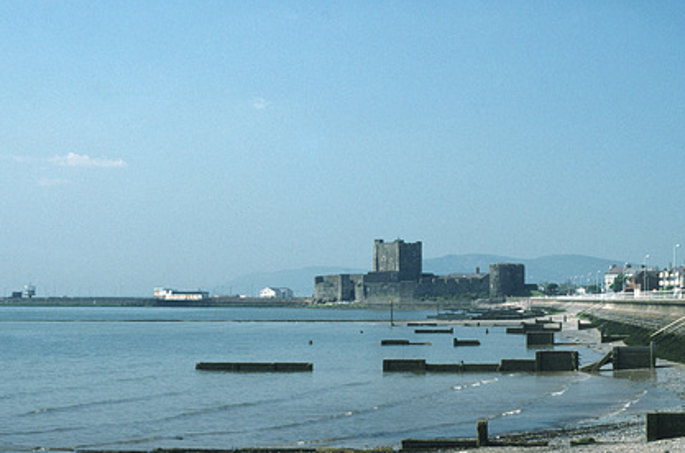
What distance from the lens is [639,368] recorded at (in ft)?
175

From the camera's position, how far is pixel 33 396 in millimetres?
45596

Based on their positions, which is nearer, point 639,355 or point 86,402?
point 86,402

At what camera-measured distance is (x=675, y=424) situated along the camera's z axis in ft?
68.7

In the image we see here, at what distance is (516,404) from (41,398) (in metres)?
23.5

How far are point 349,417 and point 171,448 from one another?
10.5m

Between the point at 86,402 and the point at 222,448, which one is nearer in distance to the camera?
the point at 222,448

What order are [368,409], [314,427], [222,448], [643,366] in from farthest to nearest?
[643,366] → [368,409] → [314,427] → [222,448]

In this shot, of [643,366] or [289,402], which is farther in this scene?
[643,366]

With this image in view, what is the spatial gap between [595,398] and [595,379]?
10.1 meters

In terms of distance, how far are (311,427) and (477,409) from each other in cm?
807

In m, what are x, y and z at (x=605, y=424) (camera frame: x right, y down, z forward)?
(8.64, 6.51, 28.96)

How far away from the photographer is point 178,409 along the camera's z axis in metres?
38.9

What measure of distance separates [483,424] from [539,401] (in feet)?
52.6

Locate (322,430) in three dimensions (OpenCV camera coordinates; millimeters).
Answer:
(-680, 7080, 30717)

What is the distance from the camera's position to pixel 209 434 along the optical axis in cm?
3061

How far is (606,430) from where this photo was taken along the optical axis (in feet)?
88.2

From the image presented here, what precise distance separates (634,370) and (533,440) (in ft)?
101

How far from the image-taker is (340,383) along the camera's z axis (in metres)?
52.0

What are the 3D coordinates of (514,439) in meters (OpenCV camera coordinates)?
(5.00, 6.18, 25.60)

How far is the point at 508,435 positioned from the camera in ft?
89.1

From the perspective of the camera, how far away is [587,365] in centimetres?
5726

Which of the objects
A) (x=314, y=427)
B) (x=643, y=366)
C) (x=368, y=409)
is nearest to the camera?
(x=314, y=427)
